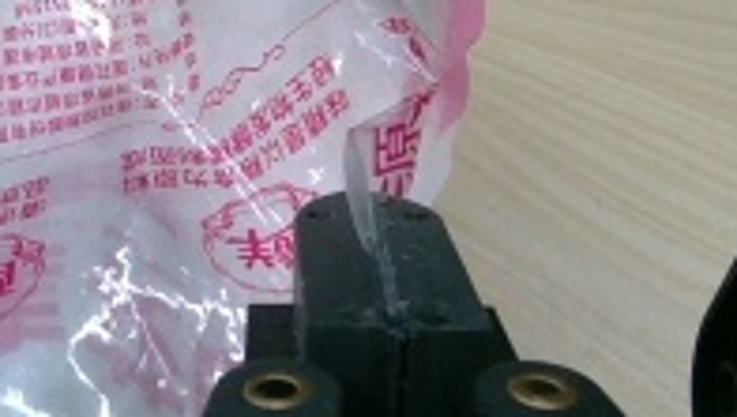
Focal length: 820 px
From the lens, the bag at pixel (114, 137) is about 14.9 cm away.
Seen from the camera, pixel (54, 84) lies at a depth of 15.0 cm.
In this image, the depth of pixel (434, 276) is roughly 9.1 cm.
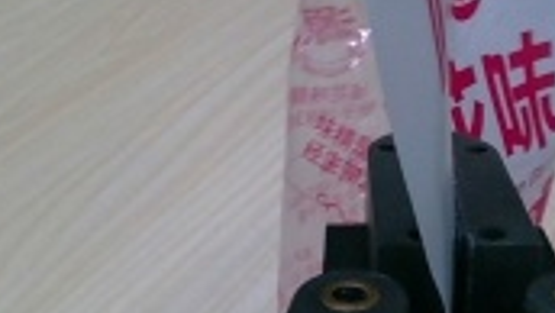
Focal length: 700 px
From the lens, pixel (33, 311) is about 28.6 cm away.
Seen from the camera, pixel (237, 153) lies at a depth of 32.6 cm.
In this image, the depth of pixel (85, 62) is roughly 38.3 cm.
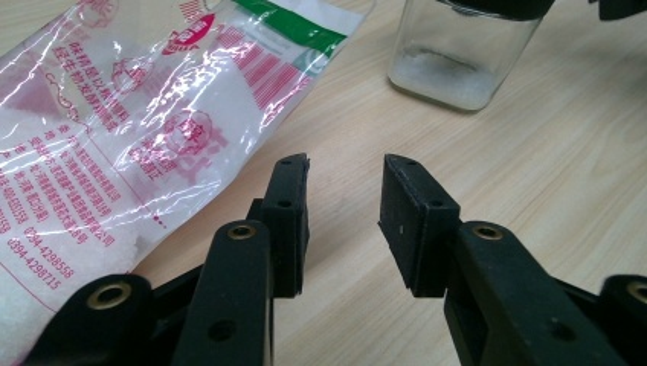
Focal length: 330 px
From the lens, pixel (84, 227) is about 11.3 cm away.
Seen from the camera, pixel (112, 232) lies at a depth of 11.4 cm.
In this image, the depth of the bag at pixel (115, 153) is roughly 12.7 cm.
